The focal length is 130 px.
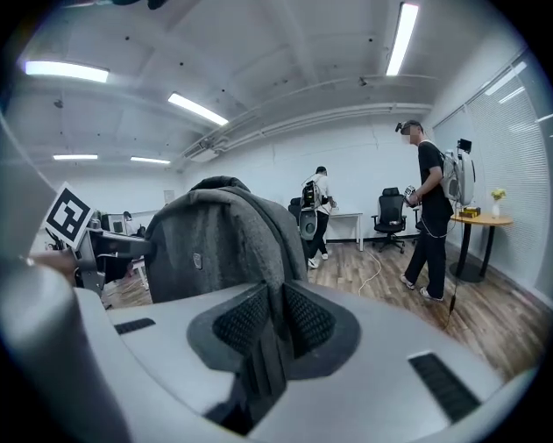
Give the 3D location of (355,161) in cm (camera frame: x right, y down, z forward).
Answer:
(174.3, -131.2, 251.1)

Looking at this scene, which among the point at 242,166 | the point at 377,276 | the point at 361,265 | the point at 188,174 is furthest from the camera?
the point at 188,174

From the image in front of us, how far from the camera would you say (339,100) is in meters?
2.25

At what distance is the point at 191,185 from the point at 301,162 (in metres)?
4.55

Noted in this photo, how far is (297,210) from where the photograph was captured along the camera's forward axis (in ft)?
10.00

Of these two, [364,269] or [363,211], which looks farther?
[363,211]

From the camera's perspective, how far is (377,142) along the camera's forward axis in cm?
221.3

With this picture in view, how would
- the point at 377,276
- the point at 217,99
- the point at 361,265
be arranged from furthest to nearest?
1. the point at 217,99
2. the point at 361,265
3. the point at 377,276

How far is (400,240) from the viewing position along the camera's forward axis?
82.77 inches

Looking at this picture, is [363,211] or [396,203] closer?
[396,203]

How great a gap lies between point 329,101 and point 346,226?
9.953ft

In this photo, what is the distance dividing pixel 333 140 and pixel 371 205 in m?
1.71

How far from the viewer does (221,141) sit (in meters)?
3.25

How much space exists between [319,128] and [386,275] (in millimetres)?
3280

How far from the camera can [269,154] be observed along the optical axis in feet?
10.89

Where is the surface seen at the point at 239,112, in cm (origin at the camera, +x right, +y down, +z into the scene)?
(-100.6, -292.4, 289.1)

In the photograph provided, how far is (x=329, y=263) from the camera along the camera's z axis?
6.763 ft

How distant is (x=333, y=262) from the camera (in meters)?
2.06

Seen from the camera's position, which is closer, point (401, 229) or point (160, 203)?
point (401, 229)

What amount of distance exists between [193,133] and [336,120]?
13.064 ft

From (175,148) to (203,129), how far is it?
1516 mm

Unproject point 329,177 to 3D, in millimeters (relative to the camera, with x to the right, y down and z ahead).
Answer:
(1218, -997, 2803)

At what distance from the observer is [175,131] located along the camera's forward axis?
9.067 ft
